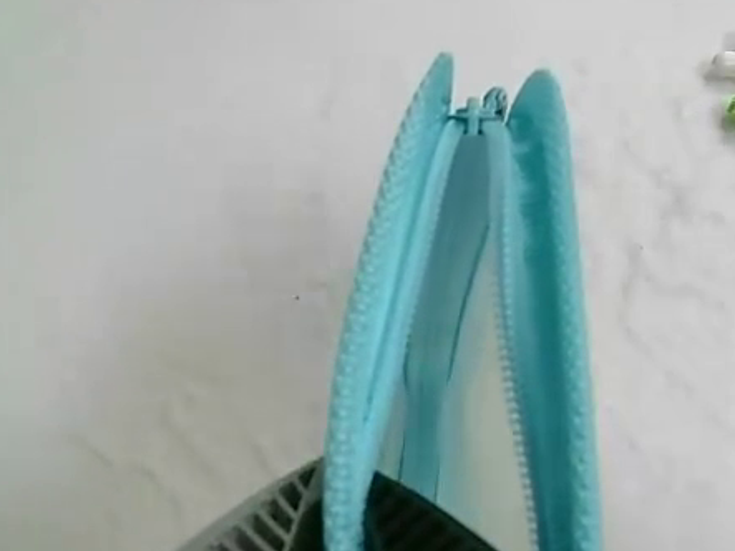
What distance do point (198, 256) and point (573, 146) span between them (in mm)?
189

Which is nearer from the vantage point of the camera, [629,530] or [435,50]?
[629,530]

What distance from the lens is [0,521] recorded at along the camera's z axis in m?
0.334

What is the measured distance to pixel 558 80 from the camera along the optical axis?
37.6 centimetres

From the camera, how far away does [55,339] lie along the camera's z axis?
14.35 inches

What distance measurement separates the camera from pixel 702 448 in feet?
0.984

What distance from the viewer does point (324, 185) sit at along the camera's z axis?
374mm

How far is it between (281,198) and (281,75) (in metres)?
0.072

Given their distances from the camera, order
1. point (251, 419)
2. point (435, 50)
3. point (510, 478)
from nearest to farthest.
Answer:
1. point (510, 478)
2. point (251, 419)
3. point (435, 50)

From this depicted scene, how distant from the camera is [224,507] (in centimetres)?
32.1

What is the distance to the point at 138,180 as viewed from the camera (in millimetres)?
392

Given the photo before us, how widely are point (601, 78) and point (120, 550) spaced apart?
0.313m

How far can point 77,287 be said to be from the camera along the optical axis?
374 millimetres

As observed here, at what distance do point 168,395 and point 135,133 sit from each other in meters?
0.146

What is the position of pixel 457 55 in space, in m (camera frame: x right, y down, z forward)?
(0.046, -0.112, 0.391)

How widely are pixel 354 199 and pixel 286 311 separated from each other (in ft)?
0.212

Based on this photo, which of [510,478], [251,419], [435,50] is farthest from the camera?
[435,50]

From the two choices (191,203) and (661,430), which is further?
(191,203)

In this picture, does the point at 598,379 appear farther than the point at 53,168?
No

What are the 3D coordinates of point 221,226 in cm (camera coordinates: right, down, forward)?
(-7.2, -2.4, 37.4)

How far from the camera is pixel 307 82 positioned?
0.399 metres

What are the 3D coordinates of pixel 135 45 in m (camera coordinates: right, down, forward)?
(-0.128, -0.126, 0.426)

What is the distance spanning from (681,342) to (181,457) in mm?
224
